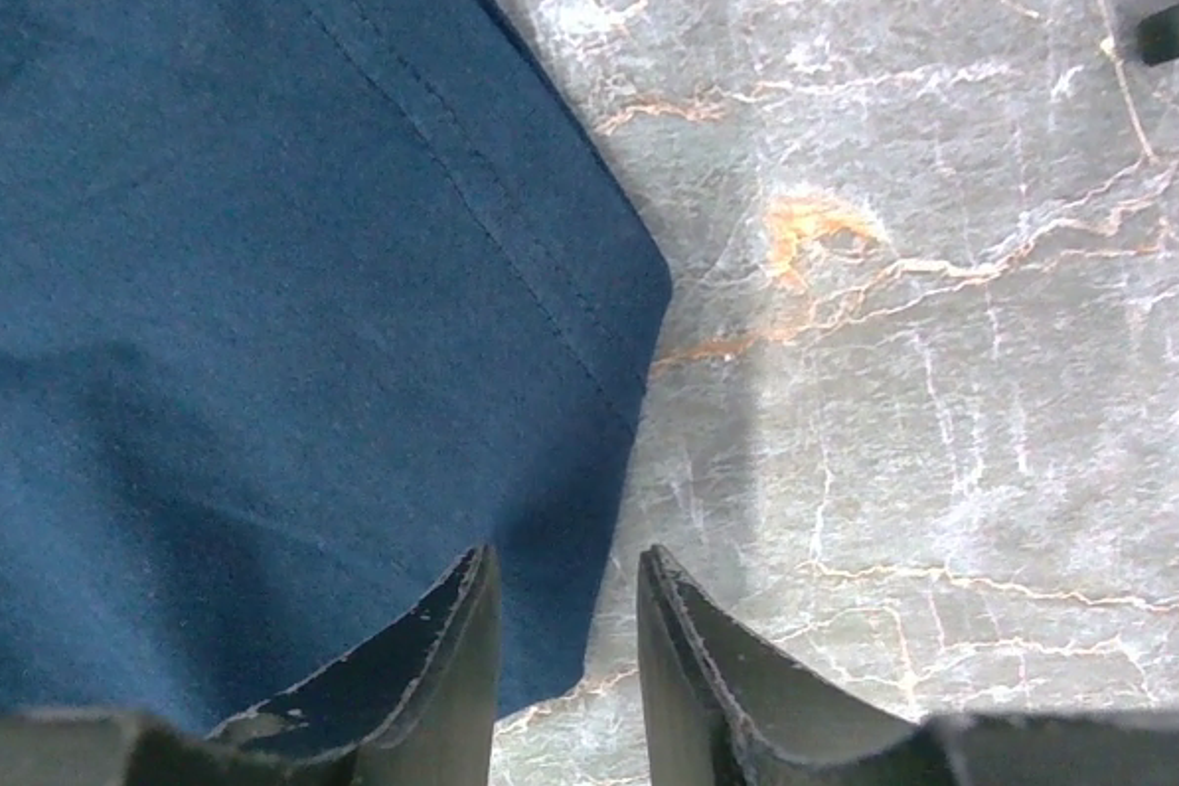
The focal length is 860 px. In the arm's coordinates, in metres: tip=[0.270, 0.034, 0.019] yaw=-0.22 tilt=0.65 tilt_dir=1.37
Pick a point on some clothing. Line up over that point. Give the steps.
Clothing: at (206, 273)
Spot straight below the gripper: (568, 542)
Error right in the picture ≈ -0.063 m
Error up in the picture ≈ 0.049 m
Picture right, in the arm's axes = (cos(yaw), sin(yaw)) = (cos(-0.22), sin(-0.22)) = (0.976, -0.218)
Picture up, in the arm's axes = (-sin(yaw), cos(yaw)) = (0.218, 0.976)
Move = error right × picture right + error up × picture up = -0.063 × (0.976, -0.218) + 0.049 × (0.218, 0.976) = (-0.051, 0.062) m
Goal = tip + move = (0.270, 0.034) + (-0.051, 0.062) = (0.219, 0.096) m
Length of the move = √((-0.051)² + 0.062²) = 0.080 m
Lined up to begin with (within 0.02 m)? 0.080 ≥ 0.02, so no
